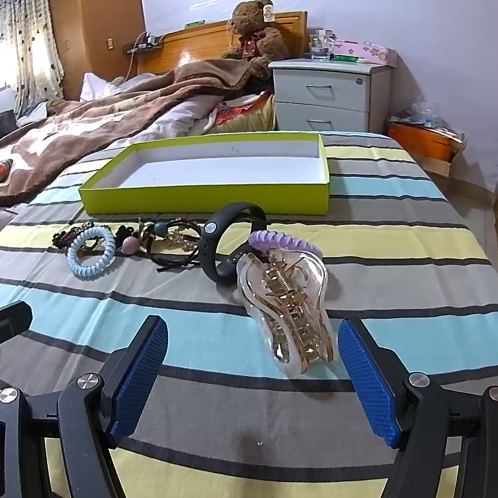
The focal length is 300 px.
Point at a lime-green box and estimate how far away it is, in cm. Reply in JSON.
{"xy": [272, 170], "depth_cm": 35.3}
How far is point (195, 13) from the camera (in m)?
1.53
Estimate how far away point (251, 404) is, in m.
0.14
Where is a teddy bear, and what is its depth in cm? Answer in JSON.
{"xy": [262, 45], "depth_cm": 105.9}
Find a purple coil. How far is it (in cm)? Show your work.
Pixel: (262, 240)
Endpoints: (248, 239), (316, 246)
Span in the image = √((316 − 248)² + (246 − 239)²) = 68 px
True span ≈ 4.4 cm
Depth = focal length × true span / span in the image = 300 × 4.4 / 68 = 19.4 cm
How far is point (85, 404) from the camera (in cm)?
6.2
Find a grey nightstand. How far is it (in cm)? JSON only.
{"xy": [315, 94], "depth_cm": 97.7}
